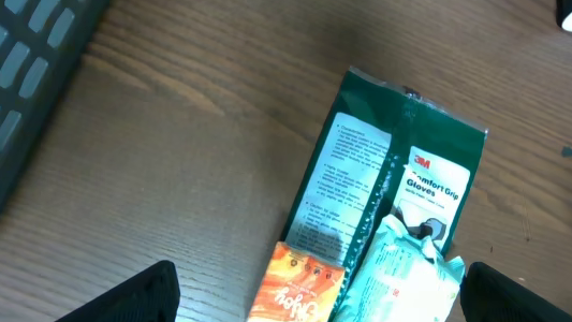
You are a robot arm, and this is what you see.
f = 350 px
(1) To get my fingers lined up with the orange tissue packet at [292, 306], which way and how far do I move sideways?
Solution: 1.6 centimetres to the left
(2) Tell me the gap between the fingertips and the pale green wipes packet at [402, 293].
a: 17.6 centimetres
b: 37.9 centimetres
Solution: a
(3) What's the forward offset of the orange tissue packet at [292, 306] from the fingertips along the tool axis?
a: 9.4 centimetres
b: 17.6 centimetres
Solution: a
